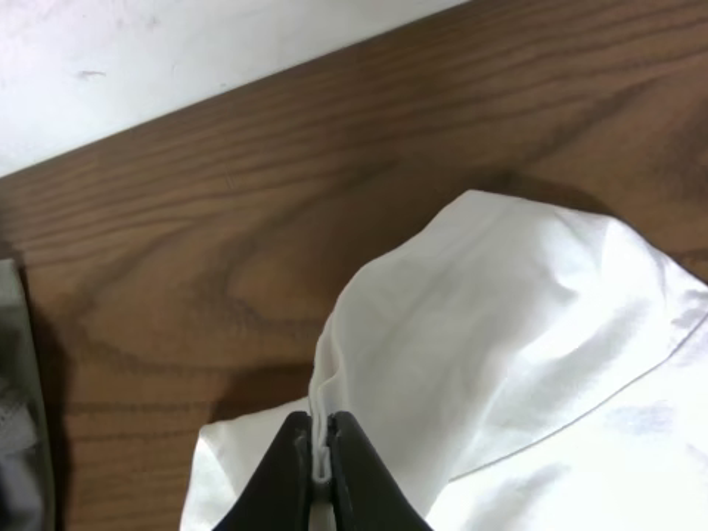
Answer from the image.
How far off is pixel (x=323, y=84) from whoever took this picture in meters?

Pixel (x=323, y=84) sits about 0.235 metres away.

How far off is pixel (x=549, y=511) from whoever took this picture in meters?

Pixel (x=549, y=511) sits about 0.171 metres away.

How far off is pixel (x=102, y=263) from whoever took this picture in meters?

Pixel (x=102, y=263) sits about 0.242 metres away.

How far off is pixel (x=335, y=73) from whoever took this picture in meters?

Pixel (x=335, y=73) sits about 0.235 metres away.

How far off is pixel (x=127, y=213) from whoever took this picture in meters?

Pixel (x=127, y=213) sits about 0.245 metres away.

